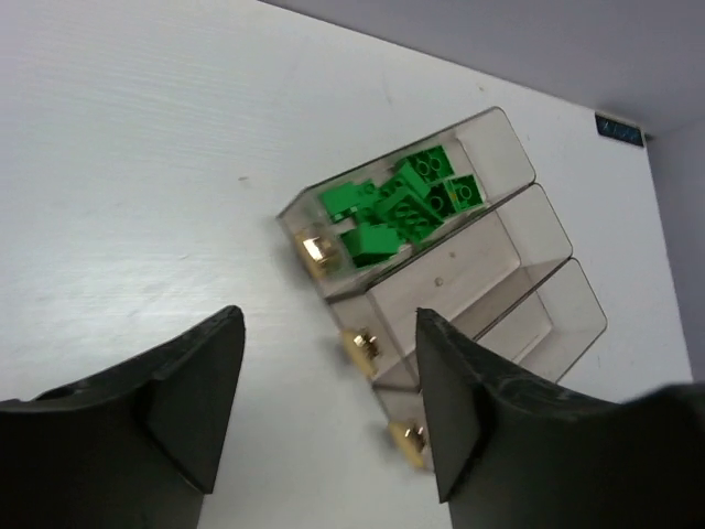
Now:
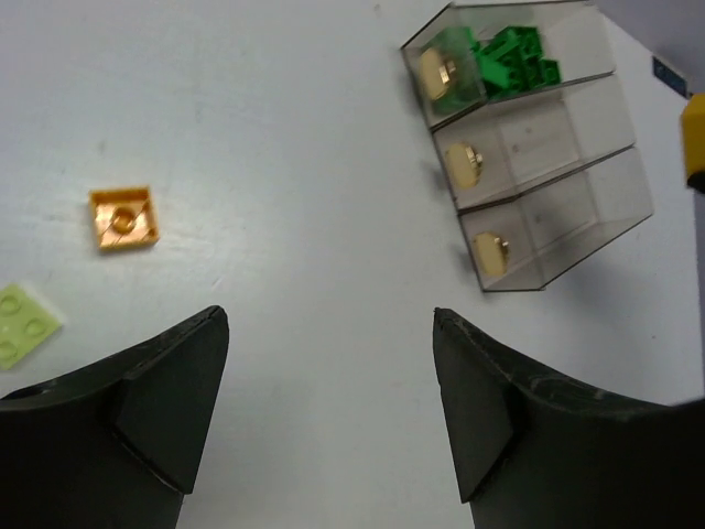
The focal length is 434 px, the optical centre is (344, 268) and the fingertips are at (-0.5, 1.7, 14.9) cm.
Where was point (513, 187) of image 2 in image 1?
[414, 379]
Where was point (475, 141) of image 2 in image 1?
[367, 324]
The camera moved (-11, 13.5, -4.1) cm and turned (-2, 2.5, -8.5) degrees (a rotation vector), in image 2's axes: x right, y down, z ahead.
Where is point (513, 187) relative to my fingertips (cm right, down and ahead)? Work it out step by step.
Match in image 1: (414, 379)
Lens distortion: small
Corrected for the turn = (414, 379) rotated by (2, -2.5, 8.5) degrees = (378, 370)
Disparity in y = 370 - 187 = 183 px
Pixels from centre = 370 - 268 = 102 px
Depth = (focal length * move down - pixels from centre * move ahead) / disparity = (434 * 13.5 - 102 * (-4.1)) / 183 = (5859 - (-418.2)) / 183 = 6277.2 / 183 = 34.3 cm
Right of the camera = (x - centre x) * depth / focal length = (513 - 344) * 34.3 / 434 = 13.4 cm
Down from the camera = (y - centre y) * depth / focal length = (187 - 268) * 34.3 / 434 = -6.4 cm
Offset = (right, down, depth) - fingertips = (13.4, -6.4, 34.3) - (-0.5, 1.7, 14.9) = (13.9, -8.1, 19.4) cm
Between the fingers? no
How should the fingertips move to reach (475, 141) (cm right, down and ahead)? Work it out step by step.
Match in image 1: (367, 324)
Lens distortion: small
Corrected for the turn = (367, 324) rotated by (2, -2.5, 8.5) degrees = (341, 310)
Disparity in y = 310 - 141 = 169 px
Pixels from centre = 310 - 268 = 42 px
Depth = (focal length * move down - pixels from centre * move ahead) / disparity = (434 * 13.5 - 42 * (-4.1)) / 169 = (5859 - (-172.2)) / 169 = 6031.2 / 169 = 35.7 cm
Right of the camera = (x - centre x) * depth / focal length = (475 - 344) * 35.7 / 434 = 10.8 cm
Down from the camera = (y - centre y) * depth / focal length = (141 - 268) * 35.7 / 434 = -10.4 cm
Offset = (right, down, depth) - fingertips = (10.8, -10.4, 35.7) - (-0.5, 1.7, 14.9) = (11.3, -12.1, 20.8) cm
Between the fingers? no
